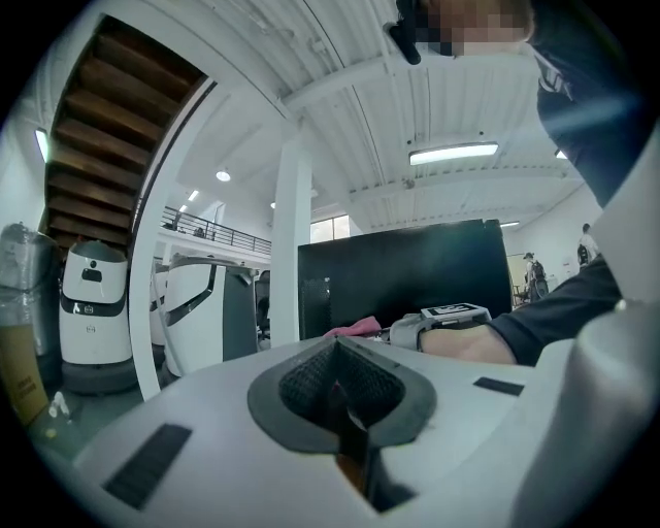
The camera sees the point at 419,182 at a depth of 2342 millimetres.
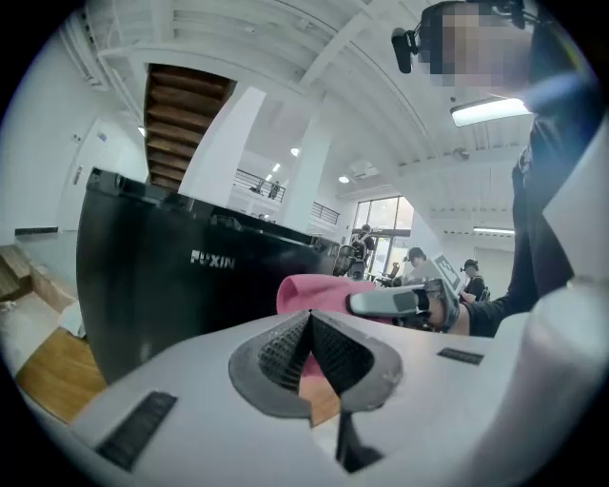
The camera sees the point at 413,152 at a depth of 1652 millimetres.
